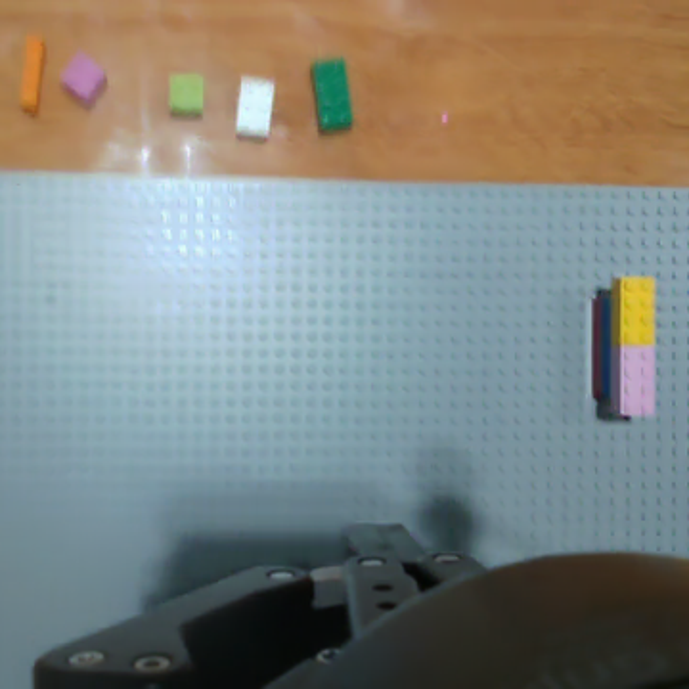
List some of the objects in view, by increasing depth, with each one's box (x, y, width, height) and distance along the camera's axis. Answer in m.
1. pink lego brick: [612, 344, 44, 73]; 0.405 m
2. yellow lego brick: [612, 276, 43, 70]; 0.405 m
3. pink lego brick: [61, 52, 46, 55]; 0.409 m
4. orange lego brick: [21, 36, 25, 79]; 0.409 m
5. lime green lego brick: [168, 73, 37, 44]; 0.414 m
6. white lego brick: [237, 77, 37, 63]; 0.415 m
7. dark green lego brick: [312, 57, 40, 75]; 0.418 m

